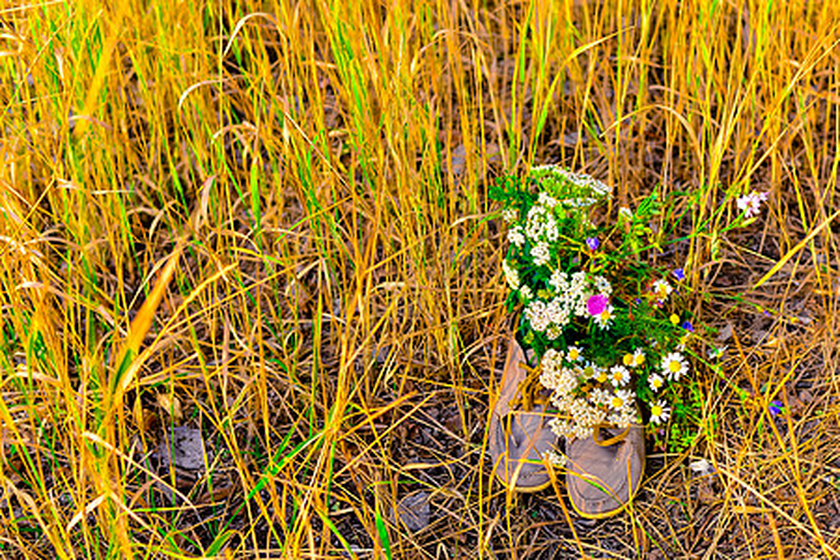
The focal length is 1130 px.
**Question:** How far does the bouquet of wildflowers lie from the point of view of this shot?
**Answer:** approximately 1.38 meters

**Question:** Width of the bouquet of wildflowers please.
**Answer:** approximately 0.22 meters

